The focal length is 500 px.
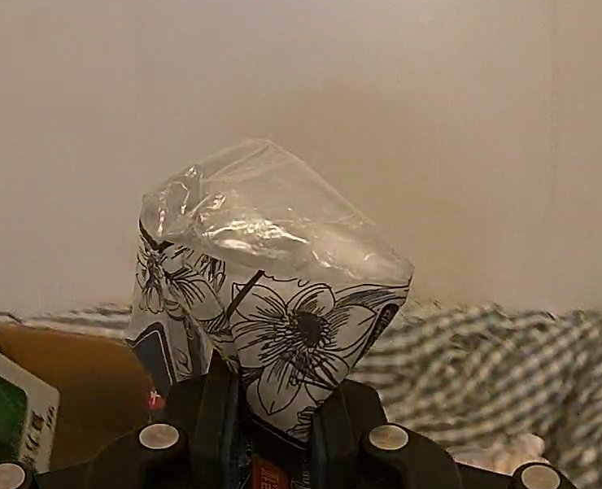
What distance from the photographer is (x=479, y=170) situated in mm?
479

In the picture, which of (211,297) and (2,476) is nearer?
(2,476)

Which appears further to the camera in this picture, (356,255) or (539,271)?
(539,271)

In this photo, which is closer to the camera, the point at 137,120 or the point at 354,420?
the point at 354,420

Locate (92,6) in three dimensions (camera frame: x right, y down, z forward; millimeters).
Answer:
(-221, -253, 459)

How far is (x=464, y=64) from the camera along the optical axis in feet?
1.447

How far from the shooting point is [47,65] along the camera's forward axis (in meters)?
0.490

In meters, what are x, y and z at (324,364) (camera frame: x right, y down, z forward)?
(0.005, 0.023, 0.096)

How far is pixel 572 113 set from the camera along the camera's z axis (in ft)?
1.451

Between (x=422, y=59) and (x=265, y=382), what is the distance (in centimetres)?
42.1

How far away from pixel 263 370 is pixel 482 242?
0.457 meters

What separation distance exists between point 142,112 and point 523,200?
1.348ft

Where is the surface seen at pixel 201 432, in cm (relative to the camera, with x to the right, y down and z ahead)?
(-1.7, 3.3, 8.2)

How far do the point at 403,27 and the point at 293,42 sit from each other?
0.108 metres

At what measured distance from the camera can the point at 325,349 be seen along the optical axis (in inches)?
3.76

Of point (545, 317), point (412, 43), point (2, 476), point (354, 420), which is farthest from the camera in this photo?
point (545, 317)

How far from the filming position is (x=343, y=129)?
1.582ft

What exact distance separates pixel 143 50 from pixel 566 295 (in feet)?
1.761

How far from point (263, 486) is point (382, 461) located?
0.038 metres

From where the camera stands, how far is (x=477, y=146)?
0.470 m

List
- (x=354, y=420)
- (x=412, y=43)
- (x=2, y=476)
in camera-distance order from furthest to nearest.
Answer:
(x=412, y=43), (x=354, y=420), (x=2, y=476)

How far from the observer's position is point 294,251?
0.097 meters

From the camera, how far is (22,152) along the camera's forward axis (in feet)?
1.762
